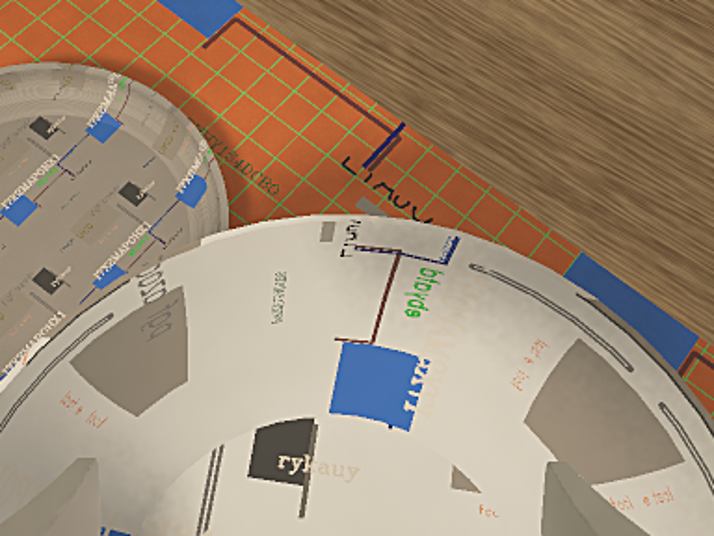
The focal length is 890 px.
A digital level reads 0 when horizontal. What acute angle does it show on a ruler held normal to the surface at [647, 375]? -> 1°
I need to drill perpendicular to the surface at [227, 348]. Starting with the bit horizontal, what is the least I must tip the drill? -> 17°
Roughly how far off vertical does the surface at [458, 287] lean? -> 4°
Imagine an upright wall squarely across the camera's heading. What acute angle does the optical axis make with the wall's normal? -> 66°
